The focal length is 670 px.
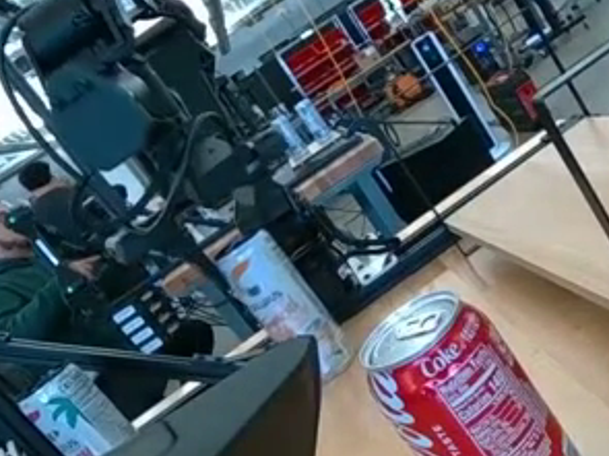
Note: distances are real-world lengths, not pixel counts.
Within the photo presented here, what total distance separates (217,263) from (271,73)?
13.209 feet

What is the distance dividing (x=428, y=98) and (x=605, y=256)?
417.1 centimetres

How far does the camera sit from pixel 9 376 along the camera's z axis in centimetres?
77.7

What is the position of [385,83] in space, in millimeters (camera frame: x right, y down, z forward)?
(539, -953, 4452)

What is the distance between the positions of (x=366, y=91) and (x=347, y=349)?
12.946 ft

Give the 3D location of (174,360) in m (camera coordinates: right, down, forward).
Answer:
(-0.139, 0.146, 0.776)

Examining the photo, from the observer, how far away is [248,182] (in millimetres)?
621

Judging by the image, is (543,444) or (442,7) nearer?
(543,444)

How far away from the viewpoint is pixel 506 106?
4.430 meters

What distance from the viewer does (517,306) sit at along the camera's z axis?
1.742ft

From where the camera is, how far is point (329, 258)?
77.9 cm

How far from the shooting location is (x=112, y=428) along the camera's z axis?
643 mm

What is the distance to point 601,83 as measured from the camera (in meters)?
4.137

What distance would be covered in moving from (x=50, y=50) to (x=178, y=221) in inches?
6.37

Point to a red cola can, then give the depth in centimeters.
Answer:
[479,426], 28.1 centimeters

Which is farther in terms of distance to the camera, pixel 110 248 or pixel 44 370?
pixel 44 370

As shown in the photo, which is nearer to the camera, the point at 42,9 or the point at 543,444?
the point at 543,444

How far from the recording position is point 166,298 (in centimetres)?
228.0
